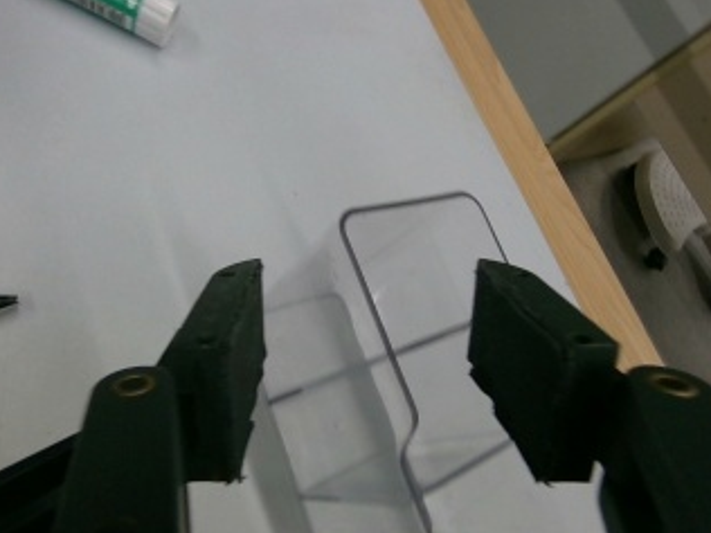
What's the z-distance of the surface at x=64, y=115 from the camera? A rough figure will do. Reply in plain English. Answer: Looks like 22 centimeters.
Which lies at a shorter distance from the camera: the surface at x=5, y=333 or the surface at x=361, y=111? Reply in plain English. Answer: Going with the surface at x=5, y=333.
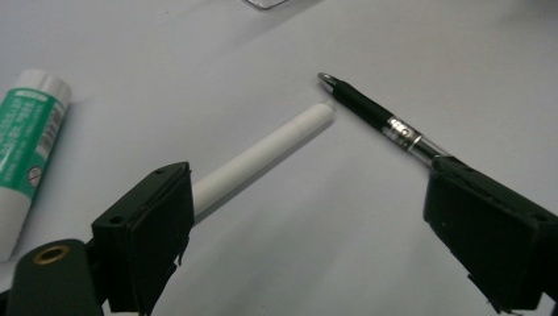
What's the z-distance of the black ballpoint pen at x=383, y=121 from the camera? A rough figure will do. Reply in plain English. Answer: Looks like 16 centimeters.
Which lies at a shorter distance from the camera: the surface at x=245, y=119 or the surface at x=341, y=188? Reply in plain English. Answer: Going with the surface at x=341, y=188.
